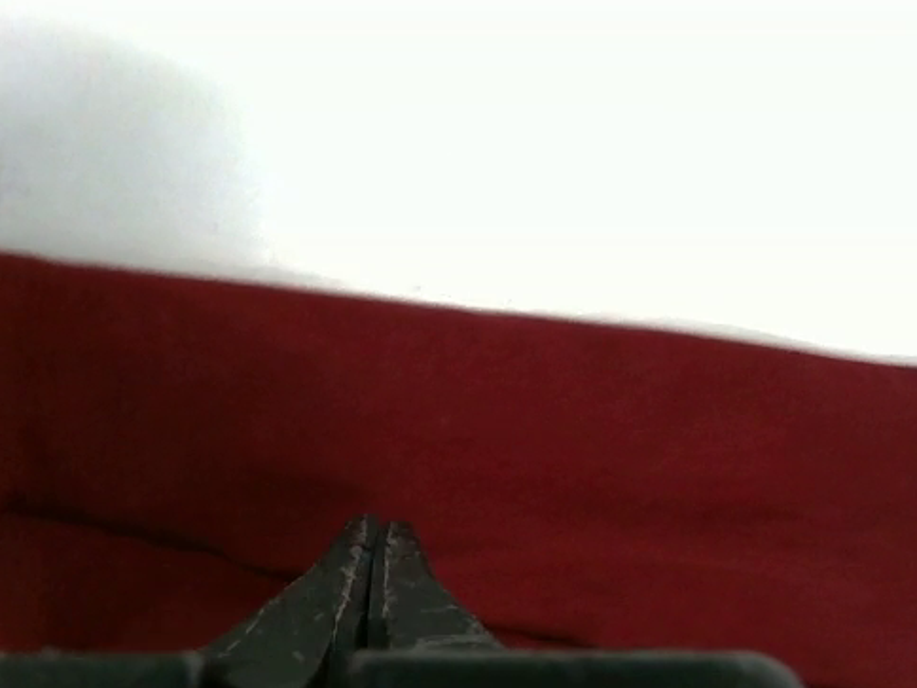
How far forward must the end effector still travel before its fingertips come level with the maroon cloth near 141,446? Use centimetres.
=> 1.5 centimetres
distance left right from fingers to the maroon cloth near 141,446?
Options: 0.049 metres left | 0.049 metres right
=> 0.049 metres left
